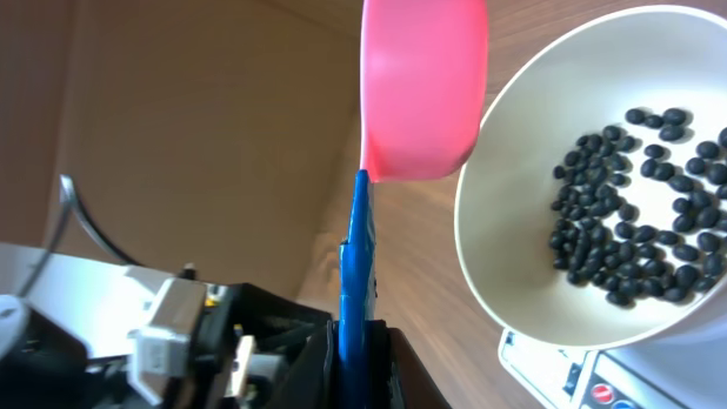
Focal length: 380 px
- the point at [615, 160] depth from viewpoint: 23.2 cm
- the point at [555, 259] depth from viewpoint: 25.3 cm
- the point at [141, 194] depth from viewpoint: 87.4 cm
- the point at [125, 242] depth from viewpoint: 89.5 cm
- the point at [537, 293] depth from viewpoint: 23.6 cm
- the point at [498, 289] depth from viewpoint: 23.5 cm
